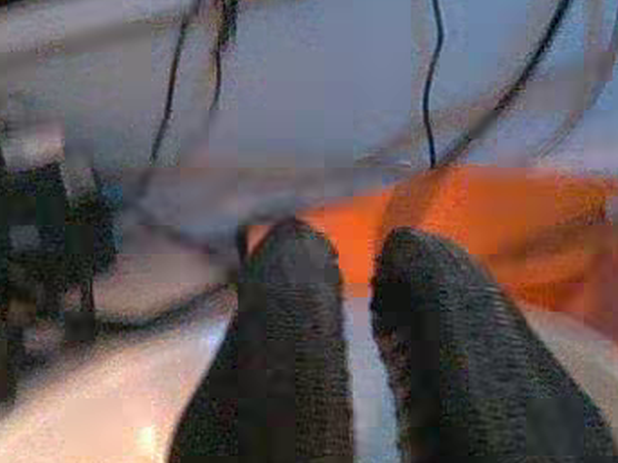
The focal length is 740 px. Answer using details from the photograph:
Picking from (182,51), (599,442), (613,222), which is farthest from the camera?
(182,51)

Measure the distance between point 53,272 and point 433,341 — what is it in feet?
1.746

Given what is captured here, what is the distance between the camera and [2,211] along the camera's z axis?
1.843ft

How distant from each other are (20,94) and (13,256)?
0.187 metres

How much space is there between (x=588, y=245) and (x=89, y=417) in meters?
0.216

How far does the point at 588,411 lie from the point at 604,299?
0.312m

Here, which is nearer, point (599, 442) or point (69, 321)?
point (599, 442)

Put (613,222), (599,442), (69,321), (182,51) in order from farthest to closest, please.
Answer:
(182,51)
(69,321)
(613,222)
(599,442)

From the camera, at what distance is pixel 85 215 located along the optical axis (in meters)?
0.599

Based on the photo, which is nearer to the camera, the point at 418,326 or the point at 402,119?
the point at 418,326

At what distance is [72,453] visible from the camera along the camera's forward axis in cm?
22.1

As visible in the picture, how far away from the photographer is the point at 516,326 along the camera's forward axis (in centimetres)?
7.2

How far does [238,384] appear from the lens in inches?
2.62

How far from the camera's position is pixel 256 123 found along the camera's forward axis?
1.908 ft

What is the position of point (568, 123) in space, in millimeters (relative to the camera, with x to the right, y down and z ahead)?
(182, -77, 510)

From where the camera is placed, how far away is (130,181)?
638 millimetres

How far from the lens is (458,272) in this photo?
0.267 feet

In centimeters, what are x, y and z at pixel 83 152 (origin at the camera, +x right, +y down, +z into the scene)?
(-19.2, -6.8, 61.1)

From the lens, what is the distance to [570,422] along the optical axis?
0.208 feet

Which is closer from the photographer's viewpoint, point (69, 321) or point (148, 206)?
point (69, 321)

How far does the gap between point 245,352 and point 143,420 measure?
0.585 feet

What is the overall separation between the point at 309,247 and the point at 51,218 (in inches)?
20.69

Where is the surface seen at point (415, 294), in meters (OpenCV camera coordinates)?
(0.011, 0.007, 0.080)
